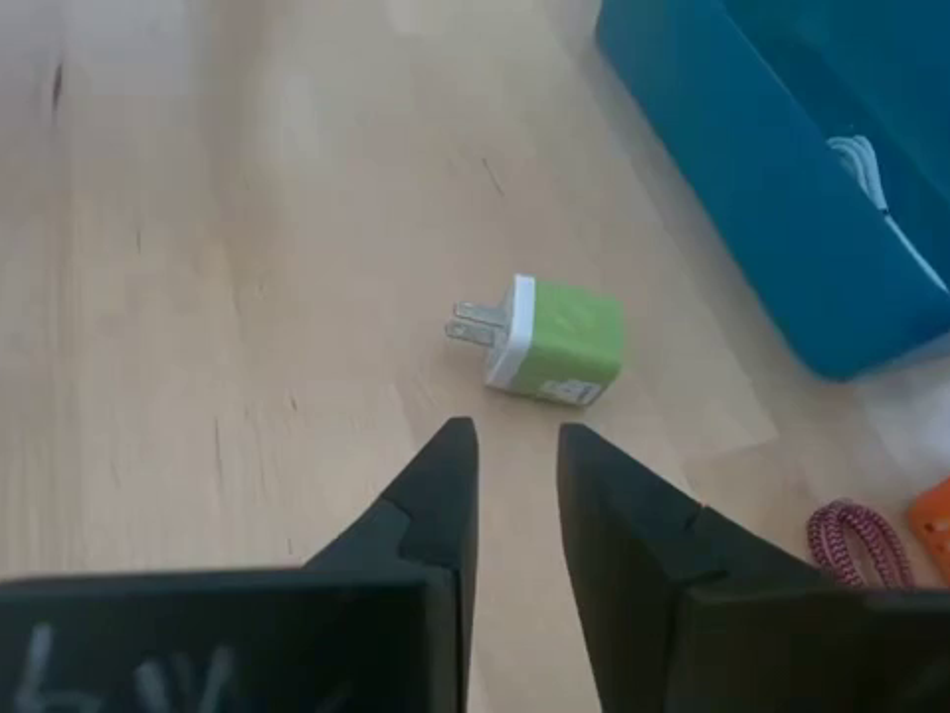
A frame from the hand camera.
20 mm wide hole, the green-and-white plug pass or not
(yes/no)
no
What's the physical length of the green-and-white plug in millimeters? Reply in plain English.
Looks like 58 mm.
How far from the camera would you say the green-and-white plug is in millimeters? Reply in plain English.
204 mm, roughly.
